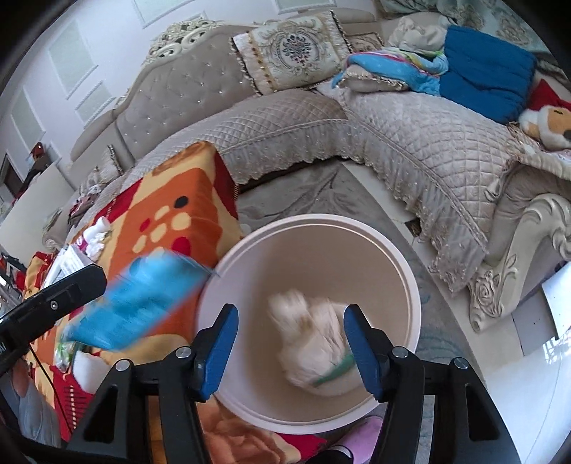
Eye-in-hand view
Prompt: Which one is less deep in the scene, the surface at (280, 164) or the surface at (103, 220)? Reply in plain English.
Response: Comparing how far the surface at (280, 164) and the surface at (103, 220) are from the camera, the nearer is the surface at (103, 220).

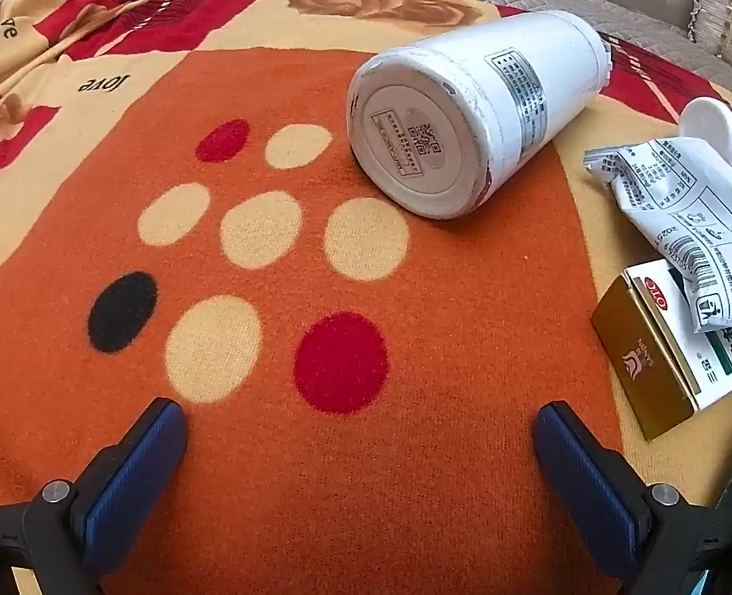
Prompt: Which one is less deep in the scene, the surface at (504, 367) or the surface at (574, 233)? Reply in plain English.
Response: Comparing how far the surface at (504, 367) and the surface at (574, 233) are from the camera, the nearer is the surface at (504, 367).

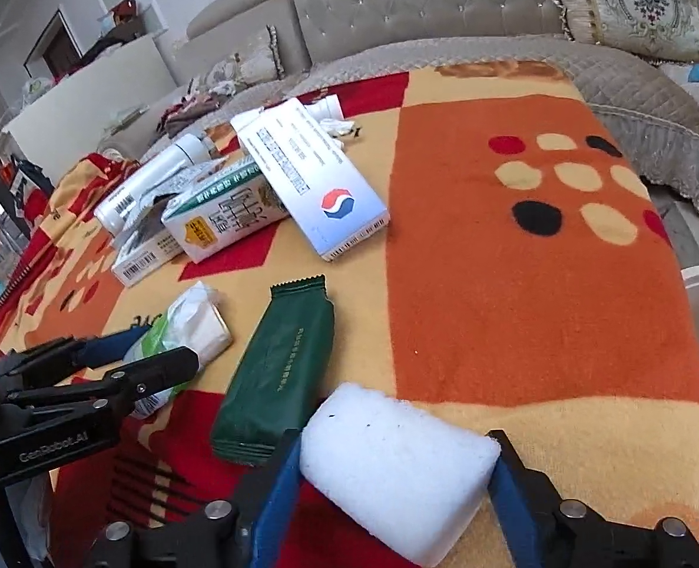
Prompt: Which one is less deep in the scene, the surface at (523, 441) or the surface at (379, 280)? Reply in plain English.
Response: Comparing how far the surface at (523, 441) and the surface at (379, 280) are from the camera, the nearer is the surface at (523, 441).

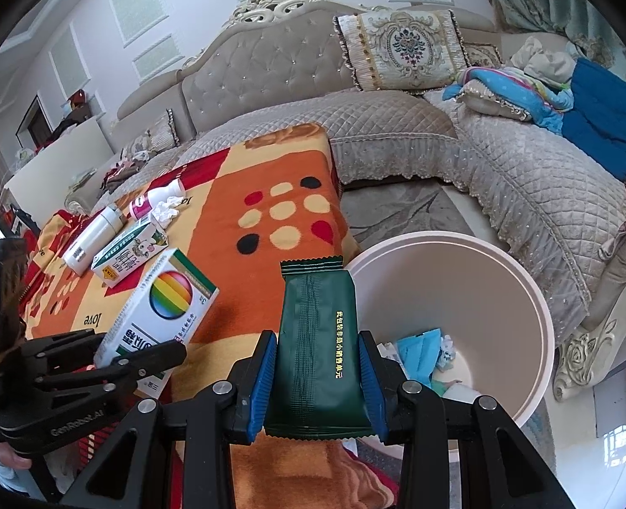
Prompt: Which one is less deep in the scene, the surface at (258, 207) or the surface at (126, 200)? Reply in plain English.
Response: Comparing how far the surface at (258, 207) and the surface at (126, 200) are from the camera, the nearer is the surface at (258, 207).

